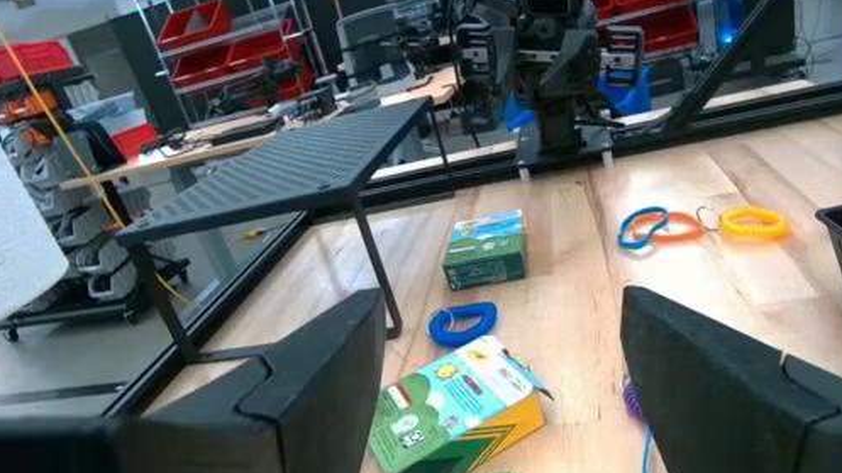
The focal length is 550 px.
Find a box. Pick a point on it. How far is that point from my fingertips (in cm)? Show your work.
Where the fingertips would meet: pixel (507, 316), depth ≈ 11.0 cm
Box: pixel (461, 409), depth ≈ 31.7 cm
Forward = object depth - fingertip depth = 31.7 - 11.0 = 20.7 cm
Right of the fingertips ≈ -0.7 cm
Down from the fingertips ≈ 9.0 cm
Total distance = √(forward² + right² + down²) = √(20.7² + (-0.7)² + 9.0²) = 22.6 cm
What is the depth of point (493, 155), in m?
0.792
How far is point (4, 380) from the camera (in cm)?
247.9
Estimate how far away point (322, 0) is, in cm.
388.8
